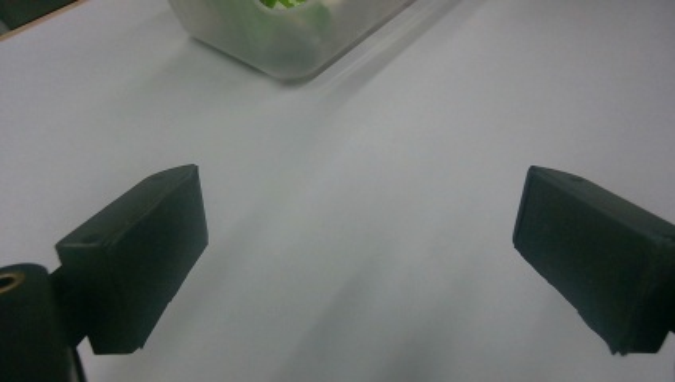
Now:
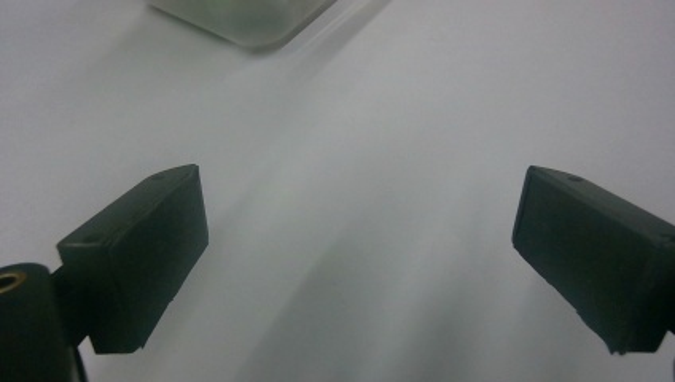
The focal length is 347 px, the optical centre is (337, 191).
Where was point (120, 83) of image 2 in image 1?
[161, 104]
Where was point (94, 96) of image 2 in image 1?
[138, 115]
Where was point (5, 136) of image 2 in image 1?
[56, 146]
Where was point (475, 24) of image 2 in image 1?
[488, 68]
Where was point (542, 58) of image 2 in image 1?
[550, 101]
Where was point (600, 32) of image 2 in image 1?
[603, 81]
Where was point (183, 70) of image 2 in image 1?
[220, 96]
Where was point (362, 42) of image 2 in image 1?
[384, 79]
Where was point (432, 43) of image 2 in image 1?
[449, 83]
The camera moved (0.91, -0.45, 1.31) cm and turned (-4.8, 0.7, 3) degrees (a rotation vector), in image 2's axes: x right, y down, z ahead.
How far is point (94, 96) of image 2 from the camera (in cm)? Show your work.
Match in image 1: (138, 115)
Lens distortion: small
Corrected for the turn = (138, 115) rotated by (4.8, -0.7, -3) degrees = (123, 94)
Disparity in x = 123 − 94 = 29 px
Pixels from centre = 123 − 337 = -214 px
Depth = (focal length × move right − pixels from centre × move ahead) ÷ disparity = (347 × 0.91 − (-214) × 1.31) ÷ 29 = (315.77 − (-280.34)) ÷ 29 = 596.11 ÷ 29 = 20.6 cm
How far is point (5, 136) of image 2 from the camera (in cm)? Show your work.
Match in image 1: (56, 146)
Lens distortion: small
Corrected for the turn = (56, 146) rotated by (4.8, -0.7, -3) degrees = (42, 131)
Disparity in x = 42 − 5 = 37 px
Pixels from centre = 42 − 337 = -295 px
Depth = (focal length × move right − pixels from centre × move ahead) ÷ disparity = (347 × 0.91 − (-295) × 1.31) ÷ 37 = (315.77 − (-386.45)) ÷ 37 = 702.22 ÷ 37 = 19.0 cm
